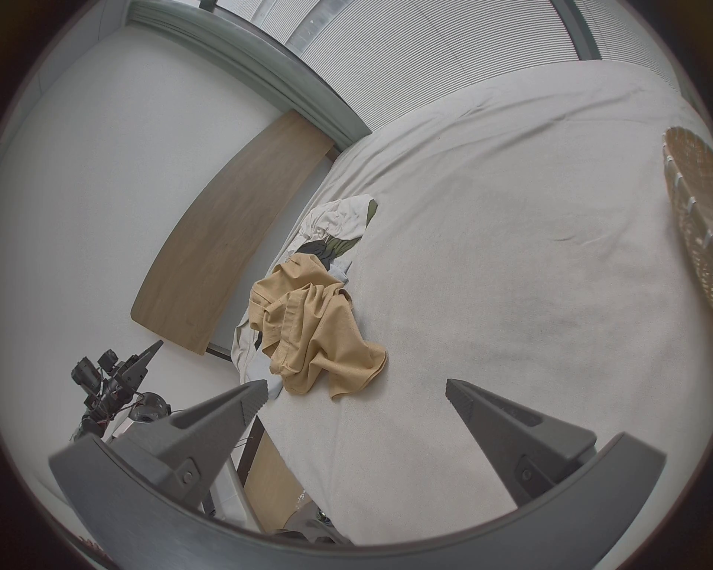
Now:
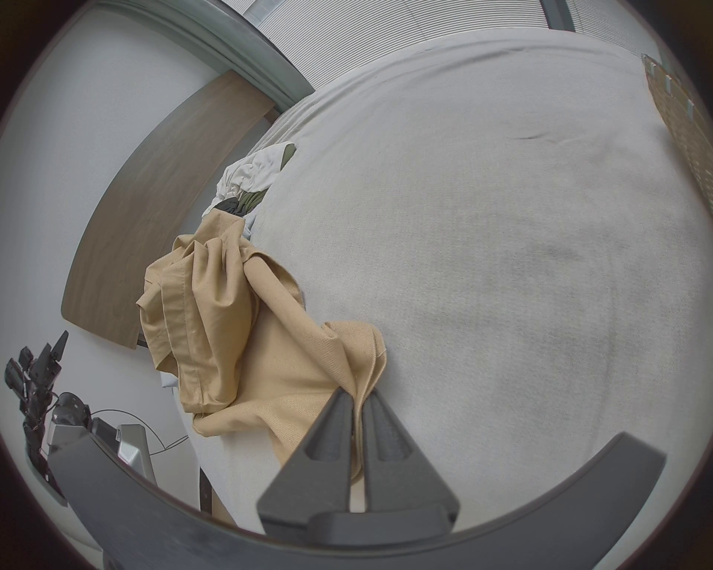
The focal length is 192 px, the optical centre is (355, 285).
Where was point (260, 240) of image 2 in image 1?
[361, 286]
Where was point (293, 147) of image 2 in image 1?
[375, 203]
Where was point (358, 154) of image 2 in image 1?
[444, 231]
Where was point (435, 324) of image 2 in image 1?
[500, 358]
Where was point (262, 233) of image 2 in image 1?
[362, 280]
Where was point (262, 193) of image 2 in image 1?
[351, 241]
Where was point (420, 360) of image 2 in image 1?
[493, 376]
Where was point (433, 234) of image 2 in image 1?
[501, 307]
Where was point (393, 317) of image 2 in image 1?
[478, 354]
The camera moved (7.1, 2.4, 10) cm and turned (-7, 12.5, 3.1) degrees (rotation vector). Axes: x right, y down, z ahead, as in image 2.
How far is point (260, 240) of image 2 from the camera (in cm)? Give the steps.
In image 1: (361, 286)
Lens distortion: too large to triangulate
Depth ≈ 26.2 cm
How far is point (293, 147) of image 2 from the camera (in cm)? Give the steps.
In image 1: (375, 203)
Lens distortion: too large to triangulate
Depth ≈ 35.3 cm
